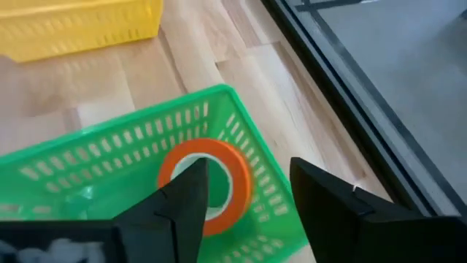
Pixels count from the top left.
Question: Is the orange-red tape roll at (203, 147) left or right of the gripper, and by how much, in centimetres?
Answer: Approximately 2.9 centimetres left.

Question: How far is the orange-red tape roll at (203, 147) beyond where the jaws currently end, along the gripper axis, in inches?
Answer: 1.7 inches.

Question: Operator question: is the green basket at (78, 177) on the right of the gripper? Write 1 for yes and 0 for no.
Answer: 0

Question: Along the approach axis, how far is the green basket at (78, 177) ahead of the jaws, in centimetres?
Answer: I'd say 4.4 centimetres.

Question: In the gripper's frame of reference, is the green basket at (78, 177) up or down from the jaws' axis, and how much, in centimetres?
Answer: The gripper should go 3.1 centimetres down.

